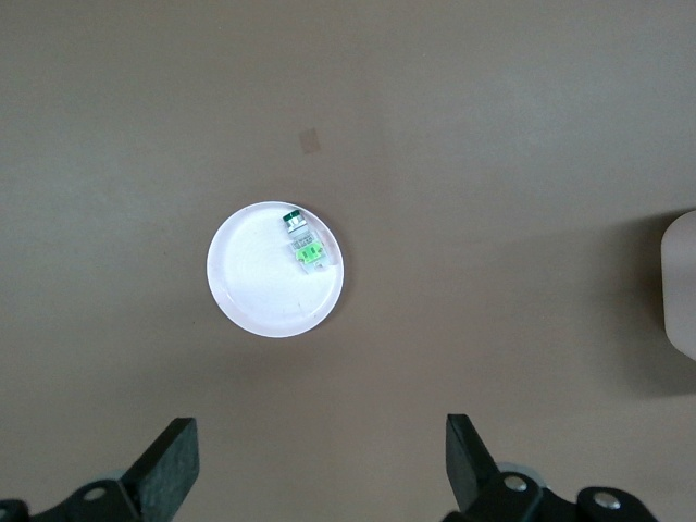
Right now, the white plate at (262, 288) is 43.6 centimeters from the gripper tips.
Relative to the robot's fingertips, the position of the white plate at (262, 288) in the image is higher.
